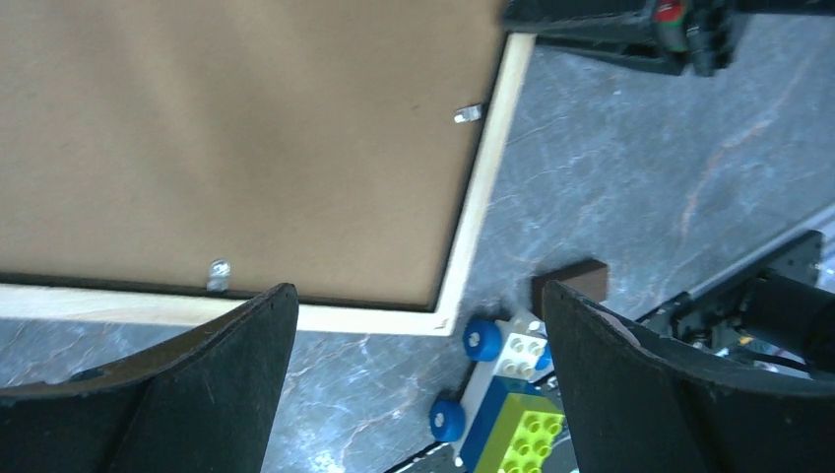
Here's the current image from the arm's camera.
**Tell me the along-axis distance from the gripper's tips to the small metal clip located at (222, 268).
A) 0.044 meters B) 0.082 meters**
A

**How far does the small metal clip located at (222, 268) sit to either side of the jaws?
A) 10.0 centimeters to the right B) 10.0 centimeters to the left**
B

